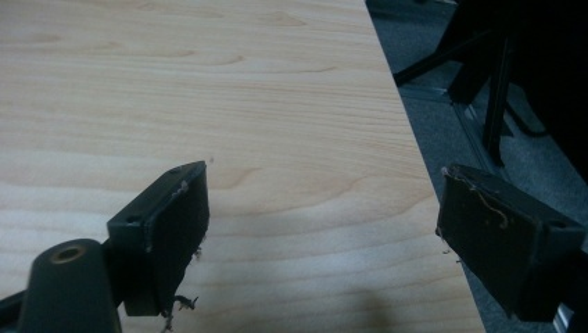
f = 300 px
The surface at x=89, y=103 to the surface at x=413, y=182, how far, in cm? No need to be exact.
18cm
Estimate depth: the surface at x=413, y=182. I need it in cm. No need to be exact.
16cm
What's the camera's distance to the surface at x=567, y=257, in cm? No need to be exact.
6cm
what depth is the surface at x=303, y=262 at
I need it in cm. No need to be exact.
12cm
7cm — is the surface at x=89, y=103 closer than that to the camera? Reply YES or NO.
NO
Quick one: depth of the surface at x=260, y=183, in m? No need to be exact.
0.14m
